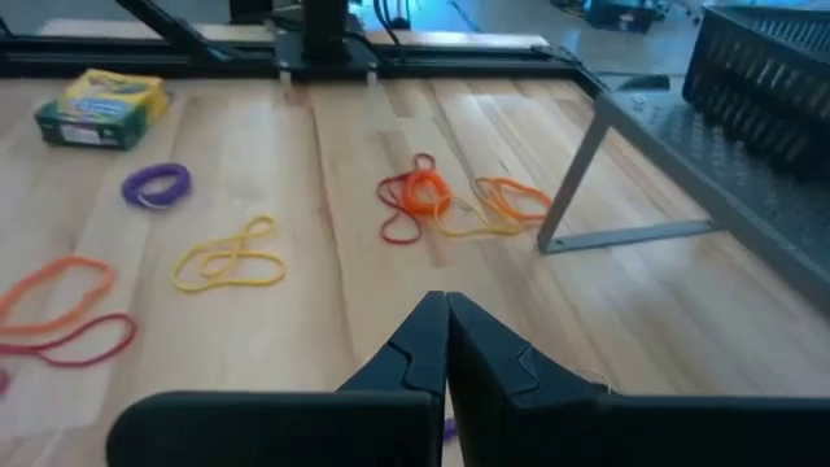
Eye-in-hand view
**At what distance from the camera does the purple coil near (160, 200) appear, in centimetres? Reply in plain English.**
It's 33.9 cm away.

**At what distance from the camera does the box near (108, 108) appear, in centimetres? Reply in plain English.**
It's 39.0 cm away.

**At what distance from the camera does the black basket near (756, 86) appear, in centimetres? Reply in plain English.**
It's 21.3 cm away.

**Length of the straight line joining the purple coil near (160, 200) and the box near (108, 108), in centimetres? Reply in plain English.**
About 13.1 cm apart.

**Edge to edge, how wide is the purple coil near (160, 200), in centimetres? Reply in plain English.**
About 5.3 cm across.

